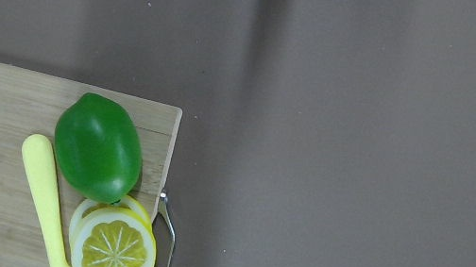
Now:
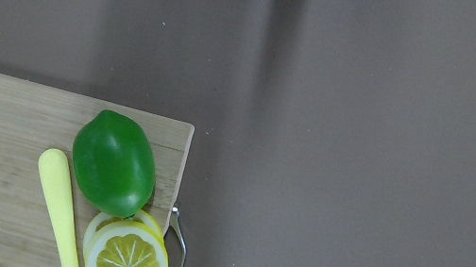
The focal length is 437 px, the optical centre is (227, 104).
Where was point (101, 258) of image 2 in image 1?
[87, 246]
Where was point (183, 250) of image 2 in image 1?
[172, 236]
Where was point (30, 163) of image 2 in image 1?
[14, 149]
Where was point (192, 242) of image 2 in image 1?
[181, 229]
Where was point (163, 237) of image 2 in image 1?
[152, 223]
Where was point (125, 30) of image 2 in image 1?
[109, 12]
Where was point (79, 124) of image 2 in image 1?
[63, 108]
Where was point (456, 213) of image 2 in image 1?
[452, 196]
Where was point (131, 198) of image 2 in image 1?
[116, 183]
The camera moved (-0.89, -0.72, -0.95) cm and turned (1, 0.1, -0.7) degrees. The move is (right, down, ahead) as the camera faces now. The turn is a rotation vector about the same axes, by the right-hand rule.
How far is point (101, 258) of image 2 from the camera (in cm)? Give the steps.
In image 1: (87, 246)
Lens distortion: small
Corrected for the turn = (87, 246) rotated by (-1, -0.1, 0.7) degrees = (84, 253)
Disparity in x = 84 − 101 = -17 px
Pixels from centre = 84 − 227 = -143 px
Depth = (focal length × move right − pixels from centre × move ahead) ÷ disparity = (437 × (-0.89) − (-143) × (-0.95)) ÷ (-17) = (-388.93 − 135.85) ÷ (-17) = -524.78 ÷ (-17) = 30.9 cm
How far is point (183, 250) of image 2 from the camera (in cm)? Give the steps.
In image 1: (172, 236)
Lens distortion: small
Corrected for the turn = (172, 236) rotated by (-1, -0.1, 0.7) degrees = (169, 244)
Disparity in x = 169 − 183 = -14 px
Pixels from centre = 169 − 227 = -58 px
Depth = (focal length × move right − pixels from centre × move ahead) ÷ disparity = (437 × (-0.89) − (-58) × (-0.95)) ÷ (-14) = (-388.93 − 55.1) ÷ (-14) = -444.03 ÷ (-14) = 31.7 cm
